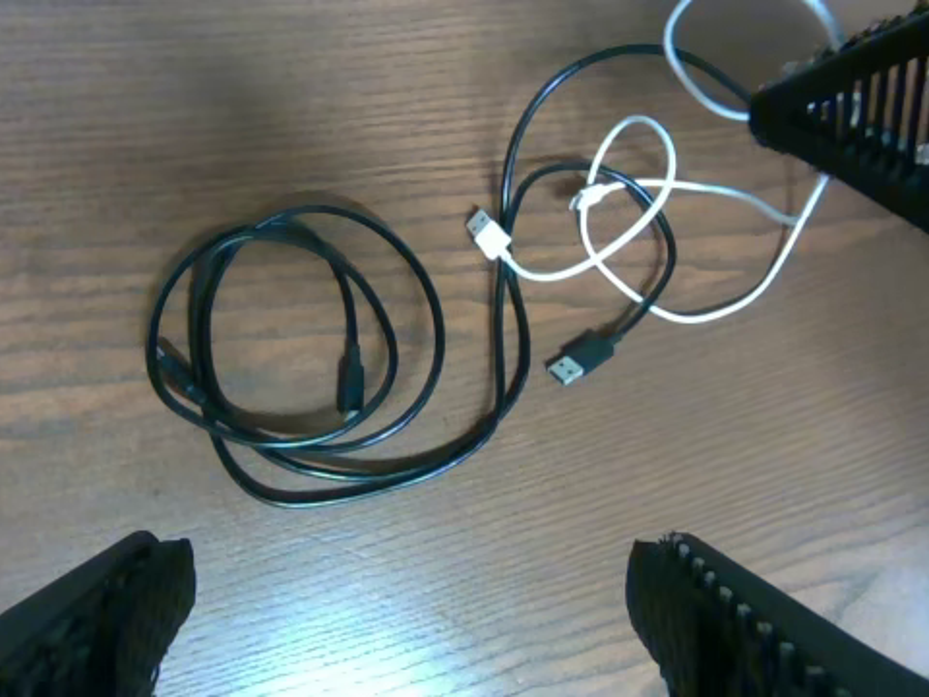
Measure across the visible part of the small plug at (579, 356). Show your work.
True size ≈ 3.3 cm
Endpoints: (554, 375), (605, 339)
Size in pixels = √((605 − 554)² + (375 − 339)²) = 62 px
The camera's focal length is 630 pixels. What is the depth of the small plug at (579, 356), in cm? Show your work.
Distance = focal length × true size / size in pixels = 630 × 3.3 / 62 = 33.5 cm
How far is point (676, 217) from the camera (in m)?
0.353
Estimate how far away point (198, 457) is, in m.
0.271
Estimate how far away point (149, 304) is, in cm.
27.5
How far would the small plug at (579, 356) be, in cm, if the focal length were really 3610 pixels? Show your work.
Distance = focal length × true size / size in pixels = 3610 × 3.3 / 62 = 192.1 cm
